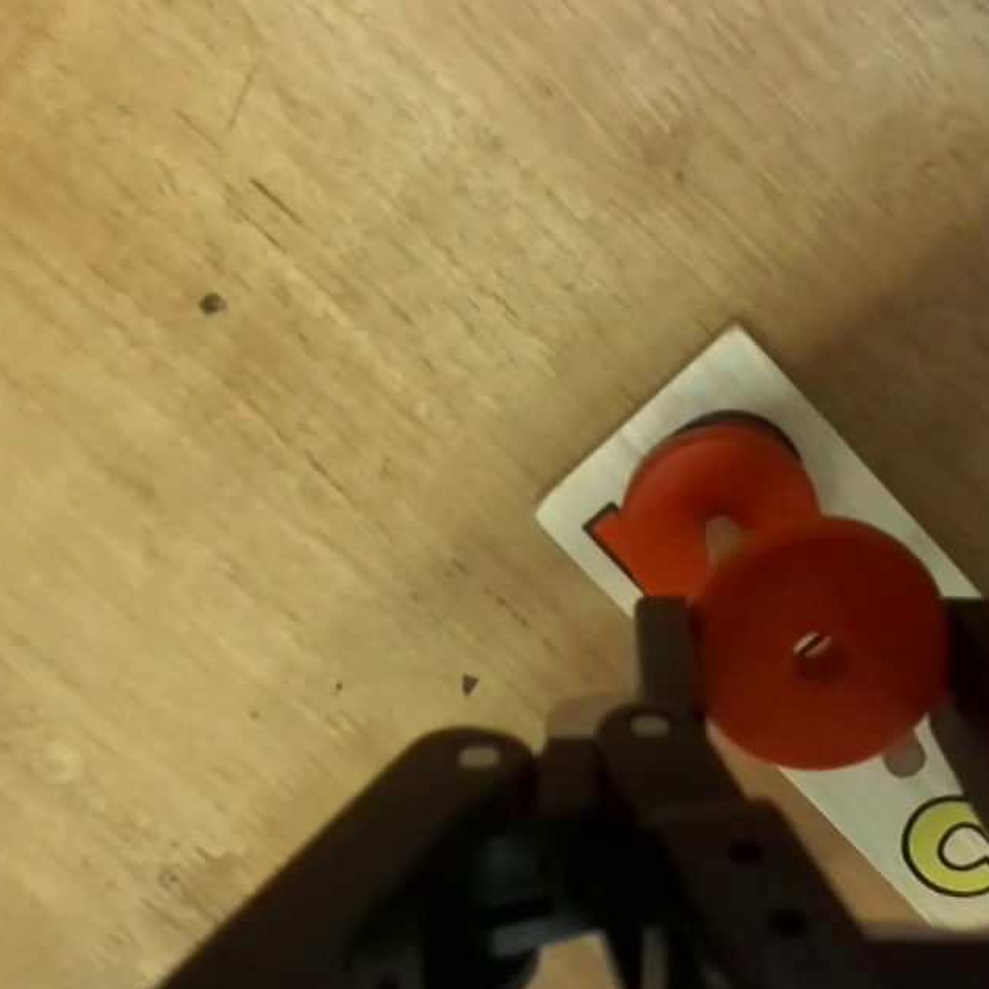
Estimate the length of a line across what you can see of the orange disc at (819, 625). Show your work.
Physical span: about 3.5 cm
Edge pixels: (802, 521), (843, 766)
Apparent span = sqrt((843 - 802)^2 + (766 - 521)^2) = 248 px
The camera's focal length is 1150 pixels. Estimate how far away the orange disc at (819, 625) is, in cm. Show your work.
Depth = focal length * physical span / apparent span = 1150 * 3.5 / 248 = 16.2 cm
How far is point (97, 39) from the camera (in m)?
0.21
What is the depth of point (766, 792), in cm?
24.7
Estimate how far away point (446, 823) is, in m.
0.11
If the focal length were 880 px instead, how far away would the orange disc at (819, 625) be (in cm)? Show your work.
Depth = focal length * physical span / apparent span = 880 * 3.5 / 248 = 12.4 cm
